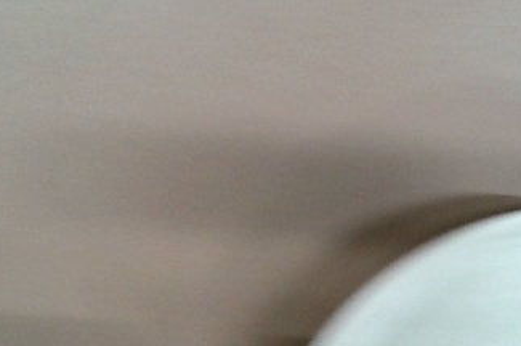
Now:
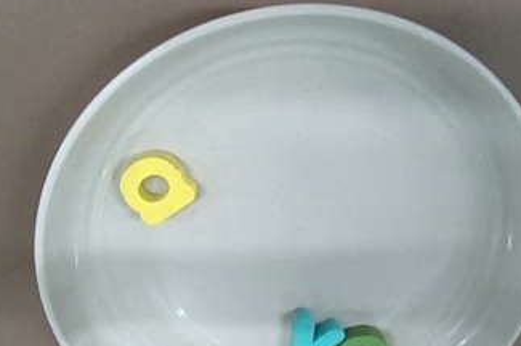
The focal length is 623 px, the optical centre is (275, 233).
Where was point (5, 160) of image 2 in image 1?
[236, 323]
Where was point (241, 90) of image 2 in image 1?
[491, 273]
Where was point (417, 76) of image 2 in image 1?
out of view
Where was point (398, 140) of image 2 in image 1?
out of view
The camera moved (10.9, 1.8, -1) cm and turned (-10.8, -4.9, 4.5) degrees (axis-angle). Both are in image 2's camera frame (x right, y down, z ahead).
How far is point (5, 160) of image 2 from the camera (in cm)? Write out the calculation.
In image 1: (236, 323)
Lens distortion: small
Corrected for the turn = (236, 323) rotated by (10.8, 4.9, -4.5) degrees = (292, 206)
Shift in x = 292 - 5 = 287 px
Pixels from centre = 292 - 275 = 17 px
Depth = (focal length * move right - pixels from centre * move ahead) / shift = (623 * 10.9 - 17 * (-1)) / 287 = (6790.7 - (-17)) / 287 = 6807.7 / 287 = 23.7 cm
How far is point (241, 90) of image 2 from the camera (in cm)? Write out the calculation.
In image 1: (491, 273)
Lens distortion: small
Corrected for the turn = (491, 273) rotated by (10.8, 4.9, -4.5) degrees = (553, 134)
Shift in x = 553 - 241 = 312 px
Pixels from centre = 553 - 275 = 278 px
Depth = (focal length * move right - pixels from centre * move ahead) / shift = (623 * 10.9 - 278 * (-1)) / 312 = (6790.7 - (-278)) / 312 = 7068.7 / 312 = 22.7 cm
